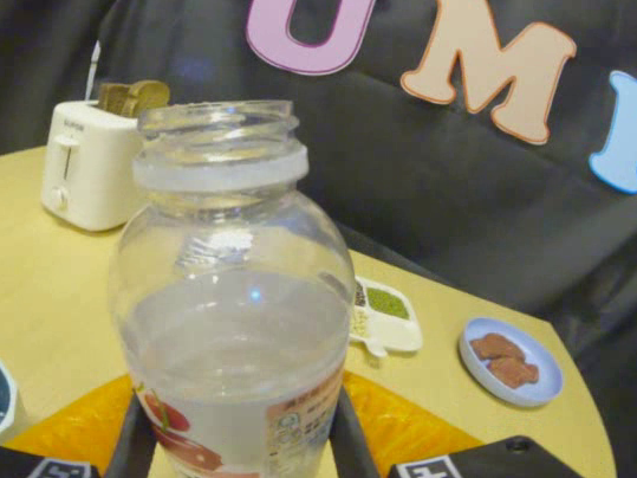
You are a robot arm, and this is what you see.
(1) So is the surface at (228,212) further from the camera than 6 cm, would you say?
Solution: yes
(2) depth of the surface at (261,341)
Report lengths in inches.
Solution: 3.3
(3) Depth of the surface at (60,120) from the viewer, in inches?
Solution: 14.8
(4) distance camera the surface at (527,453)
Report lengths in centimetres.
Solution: 7.2
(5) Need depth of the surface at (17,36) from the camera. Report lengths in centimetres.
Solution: 55.1
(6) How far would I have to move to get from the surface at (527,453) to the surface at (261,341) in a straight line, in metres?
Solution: 0.077
